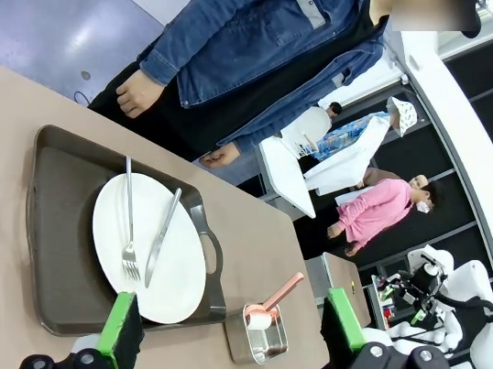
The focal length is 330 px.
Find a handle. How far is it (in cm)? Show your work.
Location: (298, 276)
Edges: (265, 308), (301, 273)
Span in pixels = √((301 - 265)² + (308 - 273)²) = 50 px
Physical span ≈ 10.5 cm
Distance = focal length × physical span / span in pixels = 330 × 10.5 / 50 = 69.3 cm
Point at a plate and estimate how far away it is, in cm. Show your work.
Location: (171, 298)
Edges: (113, 177), (184, 319)
Span in pixels = √((184 - 113)² + (319 - 177)²) = 159 px
Physical span ≈ 25.2 cm
Distance = focal length × physical span / span in pixels = 330 × 25.2 / 159 = 52.3 cm
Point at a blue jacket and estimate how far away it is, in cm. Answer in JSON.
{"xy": [239, 29], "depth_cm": 61.0}
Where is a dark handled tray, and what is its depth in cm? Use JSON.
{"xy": [74, 295], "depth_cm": 38.4}
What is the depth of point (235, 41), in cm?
62.6
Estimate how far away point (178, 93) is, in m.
0.73
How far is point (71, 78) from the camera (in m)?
1.68
